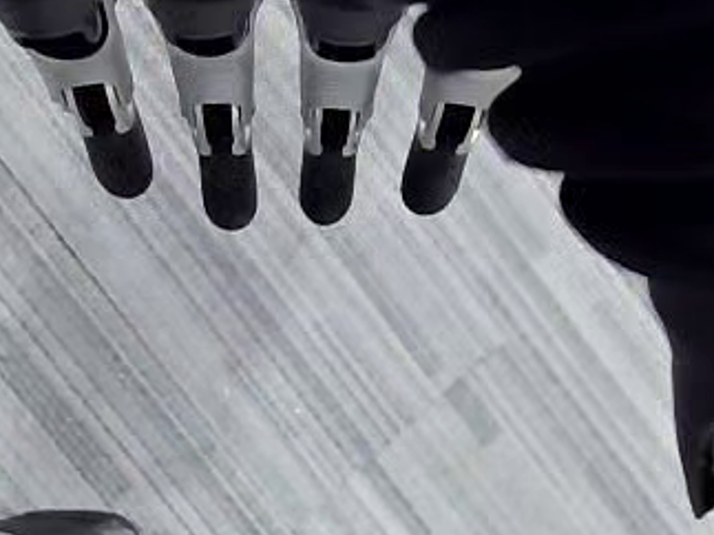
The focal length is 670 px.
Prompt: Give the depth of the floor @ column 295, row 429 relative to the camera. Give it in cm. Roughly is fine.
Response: 61

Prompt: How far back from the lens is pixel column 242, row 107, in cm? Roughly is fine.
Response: 16

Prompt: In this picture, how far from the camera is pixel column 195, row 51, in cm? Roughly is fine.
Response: 14

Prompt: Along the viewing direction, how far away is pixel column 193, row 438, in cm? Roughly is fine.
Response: 59

